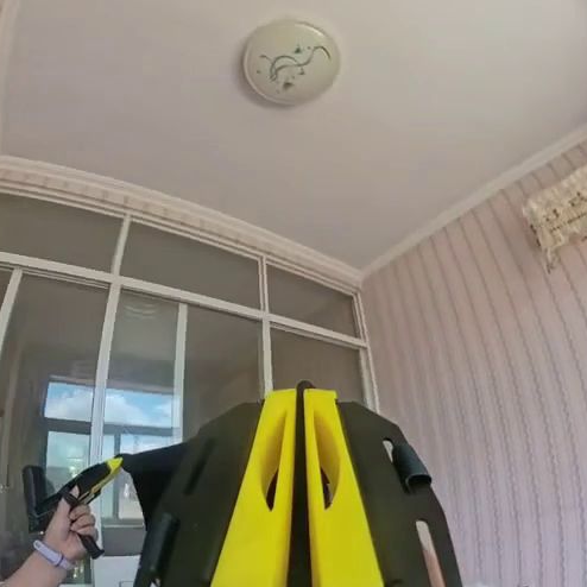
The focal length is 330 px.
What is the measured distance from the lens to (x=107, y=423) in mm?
1439

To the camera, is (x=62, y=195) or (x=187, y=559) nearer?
(x=187, y=559)

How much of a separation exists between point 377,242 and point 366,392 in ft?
3.72

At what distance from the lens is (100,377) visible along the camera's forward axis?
1.53 metres

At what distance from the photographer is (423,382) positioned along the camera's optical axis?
2033mm

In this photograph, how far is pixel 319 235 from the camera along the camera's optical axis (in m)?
2.48

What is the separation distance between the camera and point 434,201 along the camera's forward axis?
85.96 inches

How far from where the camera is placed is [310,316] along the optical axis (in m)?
2.43

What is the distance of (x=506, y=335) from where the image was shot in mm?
1666

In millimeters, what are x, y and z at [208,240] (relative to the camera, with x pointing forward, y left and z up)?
(2233, 564, 370)

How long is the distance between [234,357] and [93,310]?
0.88m

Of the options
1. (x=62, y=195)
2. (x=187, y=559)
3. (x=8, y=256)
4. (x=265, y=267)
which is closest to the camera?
(x=187, y=559)

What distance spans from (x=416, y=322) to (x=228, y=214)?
148.5 centimetres

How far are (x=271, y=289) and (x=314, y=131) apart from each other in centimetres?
106.8

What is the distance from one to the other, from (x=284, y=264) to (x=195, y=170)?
90.8 cm

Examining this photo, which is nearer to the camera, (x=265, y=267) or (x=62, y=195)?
(x=62, y=195)

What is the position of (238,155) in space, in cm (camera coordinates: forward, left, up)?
(190.6, 31.3, 81.9)

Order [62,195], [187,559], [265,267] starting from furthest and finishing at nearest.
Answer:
[265,267], [62,195], [187,559]

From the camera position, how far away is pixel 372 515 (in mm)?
60

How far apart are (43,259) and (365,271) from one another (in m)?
2.33

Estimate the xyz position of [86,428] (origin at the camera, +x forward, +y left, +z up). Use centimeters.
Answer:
(137.7, 105.5, -61.0)

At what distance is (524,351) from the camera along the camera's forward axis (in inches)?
61.09
